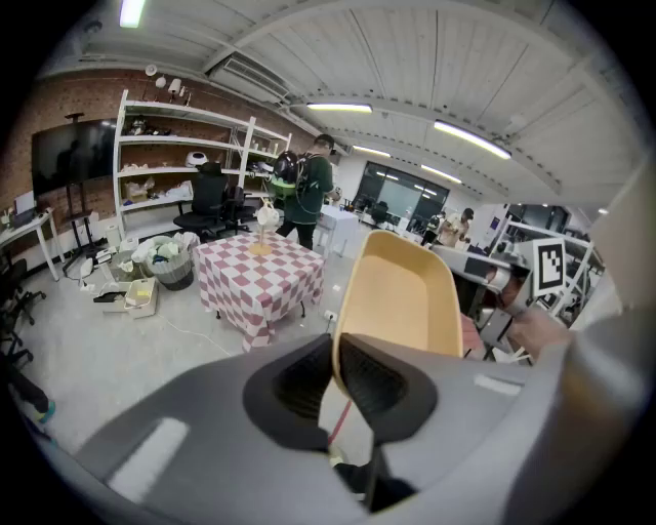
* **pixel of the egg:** Not in frame
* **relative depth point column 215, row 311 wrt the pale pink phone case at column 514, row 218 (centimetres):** Pale pink phone case not visible
